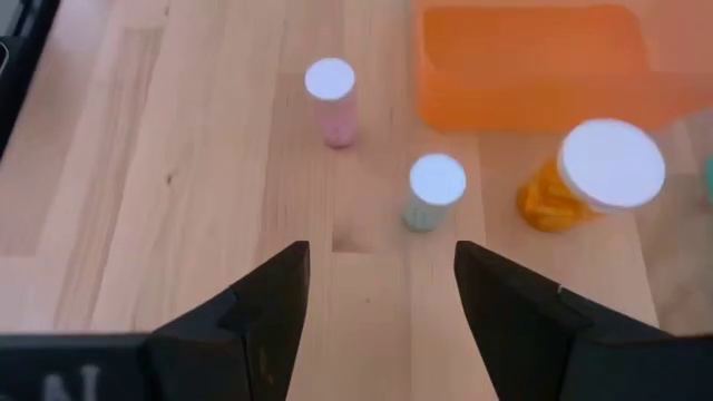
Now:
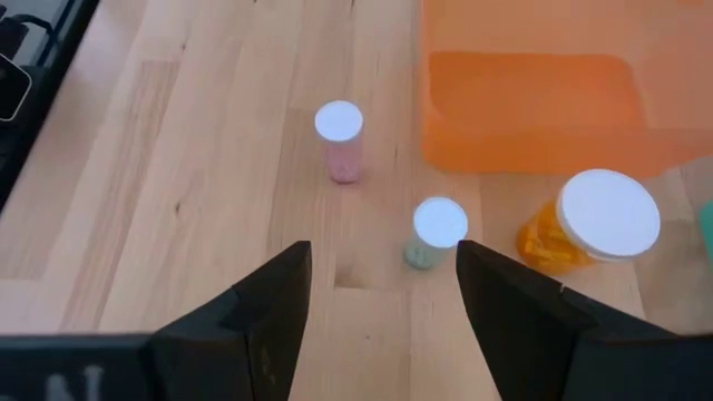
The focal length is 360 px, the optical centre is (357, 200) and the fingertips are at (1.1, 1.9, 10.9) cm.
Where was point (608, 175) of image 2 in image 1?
[611, 124]
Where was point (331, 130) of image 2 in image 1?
[323, 90]
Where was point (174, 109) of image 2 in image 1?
[160, 78]
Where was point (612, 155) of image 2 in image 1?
[617, 104]
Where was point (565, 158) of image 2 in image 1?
[567, 111]
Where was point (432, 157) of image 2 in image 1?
[429, 114]
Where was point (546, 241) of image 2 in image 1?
[547, 197]
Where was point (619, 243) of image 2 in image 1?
[622, 191]
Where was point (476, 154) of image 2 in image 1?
[474, 108]
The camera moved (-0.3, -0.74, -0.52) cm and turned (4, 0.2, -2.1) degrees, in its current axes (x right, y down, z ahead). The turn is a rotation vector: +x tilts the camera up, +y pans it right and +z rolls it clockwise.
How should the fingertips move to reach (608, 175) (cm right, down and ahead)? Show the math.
Match in image 1: (611, 124)
Lens distortion: small
Without the rotation = (611, 124) rotated by (-4, -0.2, 2.1) degrees = (608, 159)
Shift in y = 159 - 175 = -16 px
Pixels from centre = 159 - 200 = -41 px
Depth = (focal length · move down - pixels from centre · move ahead) / shift = (360 · (-0.74) - (-41) · (-0.52)) / (-16) = (-266.4 - 21.32) / (-16) = -287.72 / (-16) = 18.0 cm
Right of the camera ≈ 12.8 cm
Down from the camera ≈ -1.3 cm
Offset = (right, down, depth) - fingertips = (12.8, -1.3, 18.0) - (1.1, 1.9, 10.9) = (11.7, -3.2, 7.1) cm
Between the fingers? no
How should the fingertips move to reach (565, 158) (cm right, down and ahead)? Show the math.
Match in image 1: (567, 111)
Lens distortion: small, but there's too little parallax to triangulate reliably
Depth by eye ≈ 22.7 cm
Right of the camera = (x - centre x) · depth / focal length = (565 - 357) · 22.7 / 360 = 13.1 cm
Down from the camera = (y - centre y) · depth / focal length = (158 - 200) · 22.7 / 360 = -2.6 cm
Offset = (right, down, depth) - fingertips = (13.1, -2.6, 22.7) - (1.1, 1.9, 10.9) = (12.0, -4.5, 11.8) cm
Between the fingers? no
